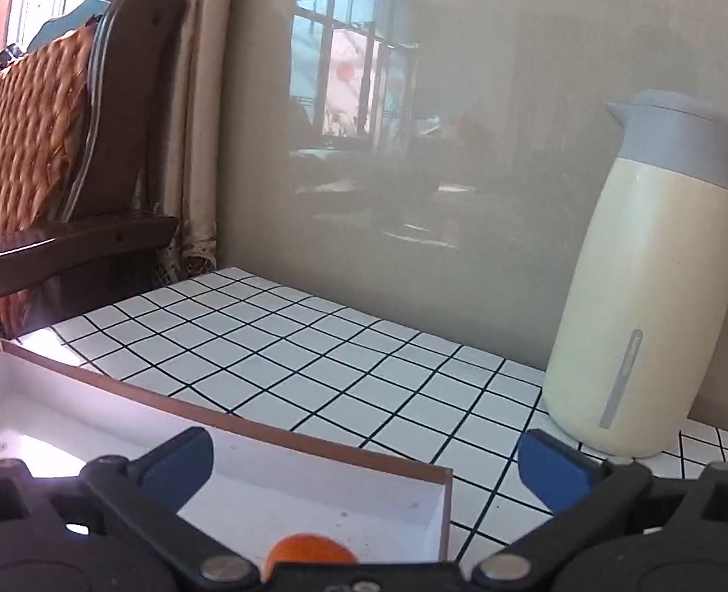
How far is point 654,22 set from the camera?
13.22 inches

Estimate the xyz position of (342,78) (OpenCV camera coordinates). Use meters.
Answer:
(-0.026, -0.259, 0.524)

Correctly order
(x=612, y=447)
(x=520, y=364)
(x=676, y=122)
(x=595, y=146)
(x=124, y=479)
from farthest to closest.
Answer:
(x=520, y=364) → (x=595, y=146) → (x=612, y=447) → (x=676, y=122) → (x=124, y=479)

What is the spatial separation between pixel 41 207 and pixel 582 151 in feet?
2.10

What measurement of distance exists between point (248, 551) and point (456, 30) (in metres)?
0.50

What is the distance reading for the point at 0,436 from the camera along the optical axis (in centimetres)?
24.8

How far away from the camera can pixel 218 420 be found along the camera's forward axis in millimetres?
252

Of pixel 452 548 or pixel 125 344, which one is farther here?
pixel 125 344

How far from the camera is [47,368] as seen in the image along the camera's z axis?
0.28 meters

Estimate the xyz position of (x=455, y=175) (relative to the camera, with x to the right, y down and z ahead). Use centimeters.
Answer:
(9.6, -12.8, 48.4)

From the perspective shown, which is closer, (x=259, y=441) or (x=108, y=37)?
(x=259, y=441)

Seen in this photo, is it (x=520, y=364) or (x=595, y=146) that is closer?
(x=595, y=146)

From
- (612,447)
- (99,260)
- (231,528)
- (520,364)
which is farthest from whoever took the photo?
(99,260)

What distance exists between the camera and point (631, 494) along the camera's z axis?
2.82 inches

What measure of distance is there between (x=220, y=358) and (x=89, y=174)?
12.90 inches

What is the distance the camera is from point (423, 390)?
39.5 cm

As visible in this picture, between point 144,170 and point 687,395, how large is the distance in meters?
0.69

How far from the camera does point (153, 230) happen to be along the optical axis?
1.911 ft

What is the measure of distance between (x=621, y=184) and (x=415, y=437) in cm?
23.8

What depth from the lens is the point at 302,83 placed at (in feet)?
1.81

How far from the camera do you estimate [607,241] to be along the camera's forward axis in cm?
30.9

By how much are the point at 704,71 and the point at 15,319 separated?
34.47 inches

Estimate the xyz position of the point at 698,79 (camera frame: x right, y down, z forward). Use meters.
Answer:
(0.311, -0.208, 0.329)
